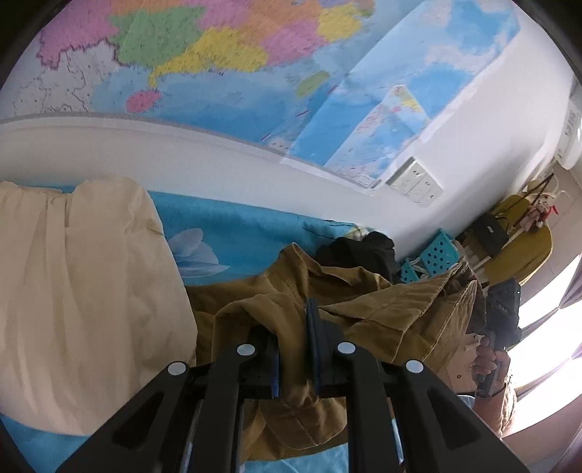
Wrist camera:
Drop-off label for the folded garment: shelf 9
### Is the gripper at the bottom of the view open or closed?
Open

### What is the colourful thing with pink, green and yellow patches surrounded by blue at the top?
A map

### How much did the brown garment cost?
Can't tell from the photo

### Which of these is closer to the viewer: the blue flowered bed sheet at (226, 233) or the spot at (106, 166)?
the spot at (106, 166)

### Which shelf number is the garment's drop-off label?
Shelf 9

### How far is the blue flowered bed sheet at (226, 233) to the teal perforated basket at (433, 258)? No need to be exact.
around 0.87 m

